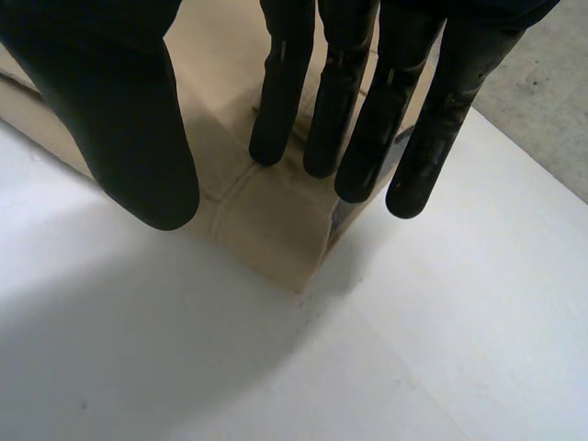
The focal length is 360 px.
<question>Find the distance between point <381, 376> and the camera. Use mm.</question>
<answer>142 millimeters</answer>
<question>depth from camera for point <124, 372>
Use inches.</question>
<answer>4 inches</answer>
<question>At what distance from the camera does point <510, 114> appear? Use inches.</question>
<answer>22 inches</answer>
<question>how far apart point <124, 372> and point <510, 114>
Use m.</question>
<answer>0.63 meters</answer>
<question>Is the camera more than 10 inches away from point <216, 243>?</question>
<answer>no</answer>
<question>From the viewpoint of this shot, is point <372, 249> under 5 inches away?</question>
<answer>no</answer>
